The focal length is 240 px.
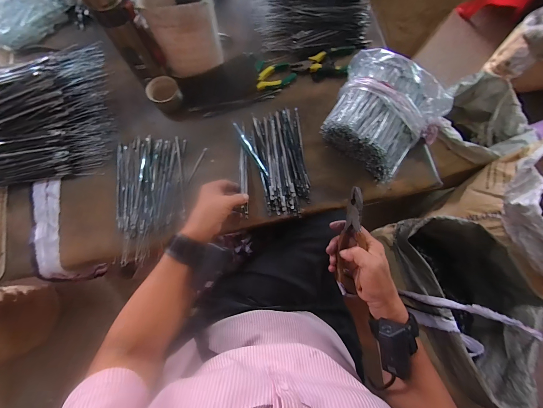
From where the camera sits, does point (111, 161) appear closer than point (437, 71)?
Yes

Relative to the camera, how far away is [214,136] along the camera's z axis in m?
0.522

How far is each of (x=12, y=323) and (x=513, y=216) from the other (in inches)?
61.87

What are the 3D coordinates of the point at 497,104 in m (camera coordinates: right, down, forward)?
(0.783, -0.343, 0.829)

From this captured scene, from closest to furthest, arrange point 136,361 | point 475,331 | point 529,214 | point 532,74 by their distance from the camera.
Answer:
point 136,361, point 529,214, point 475,331, point 532,74

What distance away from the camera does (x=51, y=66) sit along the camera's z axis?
18.89 inches

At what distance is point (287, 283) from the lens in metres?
0.481

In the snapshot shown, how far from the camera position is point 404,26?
2.985 ft

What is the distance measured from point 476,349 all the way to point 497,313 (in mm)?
118

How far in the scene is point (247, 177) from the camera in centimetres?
47.7

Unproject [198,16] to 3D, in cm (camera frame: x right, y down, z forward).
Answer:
(-13.0, -33.2, 42.4)

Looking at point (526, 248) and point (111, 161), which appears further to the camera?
point (526, 248)

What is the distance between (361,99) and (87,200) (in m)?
0.581

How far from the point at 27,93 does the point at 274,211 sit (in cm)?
53.7

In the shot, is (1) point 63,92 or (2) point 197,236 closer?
(2) point 197,236

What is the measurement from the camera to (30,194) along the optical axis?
486 mm

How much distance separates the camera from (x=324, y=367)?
0.975 feet

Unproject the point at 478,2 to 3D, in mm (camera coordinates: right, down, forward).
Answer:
(1147, -1114, 1321)

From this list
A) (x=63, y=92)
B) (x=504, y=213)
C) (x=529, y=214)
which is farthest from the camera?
(x=504, y=213)

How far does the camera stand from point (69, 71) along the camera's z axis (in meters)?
0.494

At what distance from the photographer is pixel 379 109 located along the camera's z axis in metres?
0.445

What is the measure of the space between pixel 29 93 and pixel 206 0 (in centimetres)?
39.0

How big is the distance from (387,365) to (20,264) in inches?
27.03
